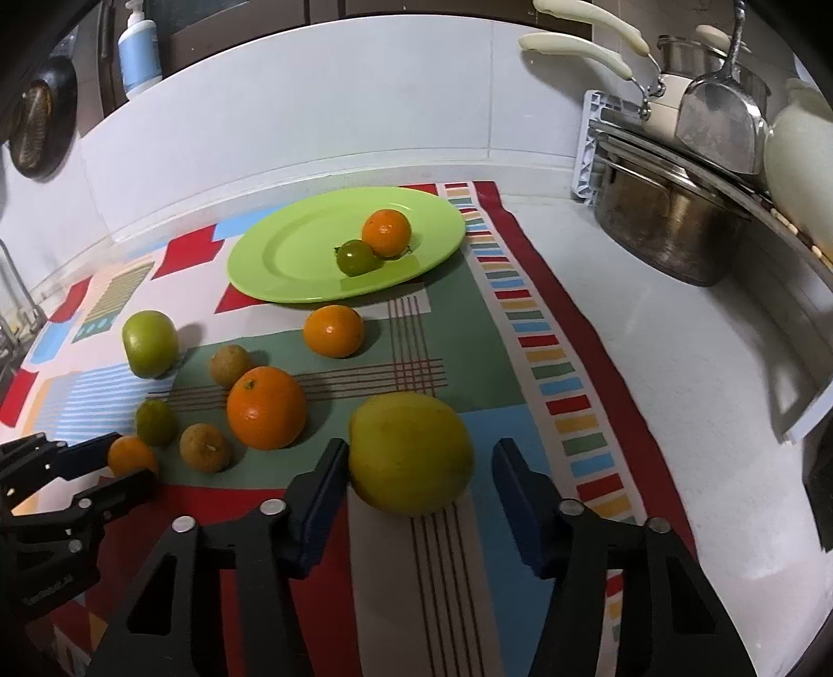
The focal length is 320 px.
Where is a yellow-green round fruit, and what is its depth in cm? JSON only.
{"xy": [412, 454], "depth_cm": 10.1}
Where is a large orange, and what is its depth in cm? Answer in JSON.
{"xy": [267, 403], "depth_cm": 13.1}
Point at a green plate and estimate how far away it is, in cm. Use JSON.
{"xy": [285, 257], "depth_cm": 26.6}
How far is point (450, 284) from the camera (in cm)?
23.6
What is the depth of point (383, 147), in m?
0.33
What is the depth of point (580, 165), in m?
0.33
